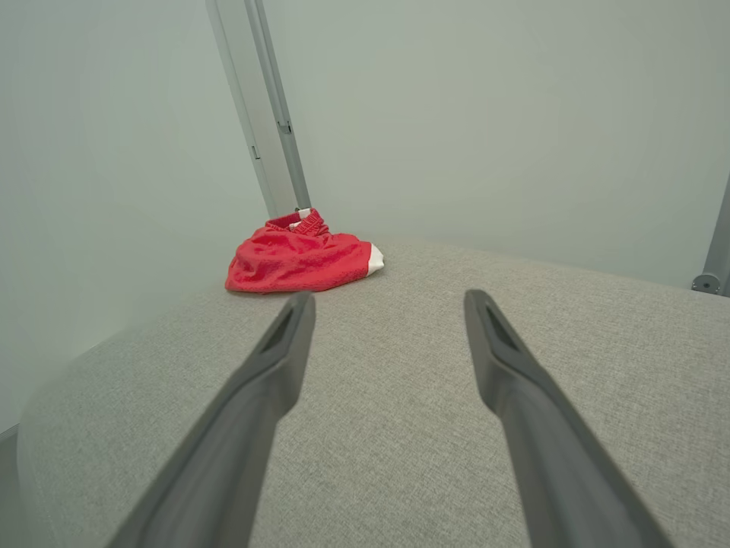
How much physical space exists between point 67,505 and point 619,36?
0.78 m

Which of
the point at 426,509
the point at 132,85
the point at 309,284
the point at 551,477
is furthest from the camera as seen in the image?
the point at 132,85

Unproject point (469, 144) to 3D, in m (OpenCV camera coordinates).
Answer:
(0.194, -0.240, 0.690)

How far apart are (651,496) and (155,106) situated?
94.2 cm

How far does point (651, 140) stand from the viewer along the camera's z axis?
510mm

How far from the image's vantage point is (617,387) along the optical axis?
0.24 m

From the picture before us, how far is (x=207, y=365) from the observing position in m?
0.36

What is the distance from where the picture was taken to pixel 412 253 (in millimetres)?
481

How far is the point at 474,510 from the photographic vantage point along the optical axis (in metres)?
0.19

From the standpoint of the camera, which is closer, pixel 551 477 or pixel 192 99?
pixel 551 477

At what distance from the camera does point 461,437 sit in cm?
23.1

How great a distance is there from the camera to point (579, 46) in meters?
0.53

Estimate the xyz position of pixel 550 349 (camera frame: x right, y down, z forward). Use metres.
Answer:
(0.142, 0.058, 0.283)

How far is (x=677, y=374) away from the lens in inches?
9.58

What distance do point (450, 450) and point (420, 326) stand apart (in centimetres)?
12.2

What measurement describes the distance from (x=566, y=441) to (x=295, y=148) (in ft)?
3.38

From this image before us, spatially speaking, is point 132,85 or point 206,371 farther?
point 132,85

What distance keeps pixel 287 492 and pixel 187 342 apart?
23.8 cm

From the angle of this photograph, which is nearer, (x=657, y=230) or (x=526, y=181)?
(x=657, y=230)

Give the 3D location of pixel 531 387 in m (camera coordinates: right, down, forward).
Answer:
(0.034, 0.023, 0.076)

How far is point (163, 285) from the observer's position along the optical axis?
2.725 ft

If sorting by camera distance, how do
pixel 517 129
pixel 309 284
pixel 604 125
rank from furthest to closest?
1. pixel 517 129
2. pixel 604 125
3. pixel 309 284

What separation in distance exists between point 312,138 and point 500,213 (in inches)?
20.17
